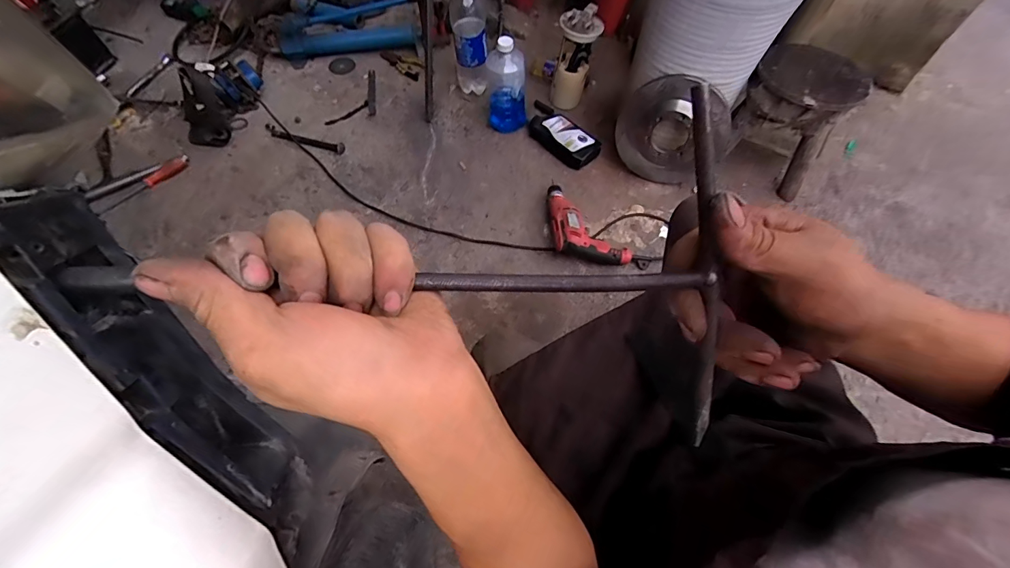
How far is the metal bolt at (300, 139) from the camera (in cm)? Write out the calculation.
Opposite edges: (265, 128), (345, 149)
Actual span ~ 24.7 cm
Span in the image = sqrt((345 - 265)**2 + (149 - 128)**2) = 83 px
Focal length ~ 420 px
Depth = focal length * actual span / span in the image = 420 * 24.7 / 83 = 125.0 cm
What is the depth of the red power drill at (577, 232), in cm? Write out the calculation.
Opposite edges: (547, 190), (628, 263)
Actual span ~ 28.2 cm
Span in the image = sqrt((628 - 547)**2 + (263 - 190)**2) = 109 px
Depth = focal length * actual span / span in the image = 420 * 28.2 / 109 = 108.7 cm
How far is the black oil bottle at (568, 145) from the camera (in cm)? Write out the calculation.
Opposite edges: (533, 116), (592, 160)
Actual span ~ 21.9 cm
Span in the image = sqrt((592 - 533)**2 + (160 - 116)**2) = 74 px
Depth = focal length * actual span / span in the image = 420 * 21.9 / 74 = 124.3 cm
